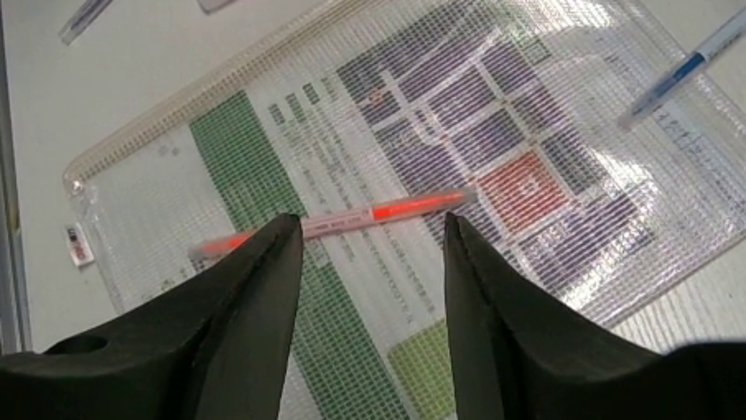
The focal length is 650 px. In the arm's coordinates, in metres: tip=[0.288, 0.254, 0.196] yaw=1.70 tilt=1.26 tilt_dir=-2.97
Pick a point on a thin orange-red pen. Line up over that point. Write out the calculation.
Thin orange-red pen: at (399, 208)
Where the gripper would land: (441, 326)
Offset right in the image ≈ -0.020 m
Offset up in the image ≈ 0.058 m
Image right, in the arm's axes = (cos(yaw), sin(yaw)) = (cos(1.70), sin(1.70)) = (-0.129, 0.992)
Image up, in the arm's axes = (-sin(yaw), cos(yaw)) = (-0.992, -0.129)
Move = offset right * image right + offset up * image up = -0.020 * (-0.129, 0.992) + 0.058 * (-0.992, -0.129) = (-0.055, -0.027) m
Target = tip + move = (0.288, 0.254) + (-0.055, -0.027) = (0.233, 0.227) m
Distance to move = sqrt((-0.055)^2 + (-0.027)^2) = 0.061 m
Lined up to begin with (within 0.02 m)? 0.061 >= 0.02, so no
